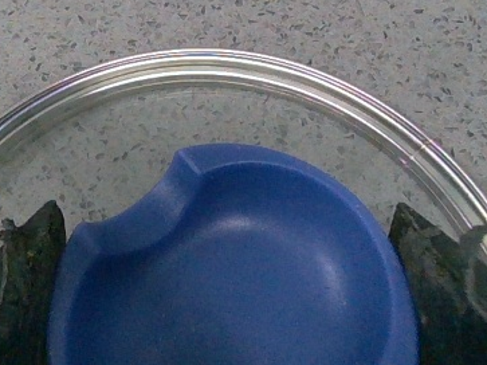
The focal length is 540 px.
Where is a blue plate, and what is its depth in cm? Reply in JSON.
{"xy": [236, 306], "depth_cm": 9.1}
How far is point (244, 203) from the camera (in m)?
0.095
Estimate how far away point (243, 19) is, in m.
0.180
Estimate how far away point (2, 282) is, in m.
0.075
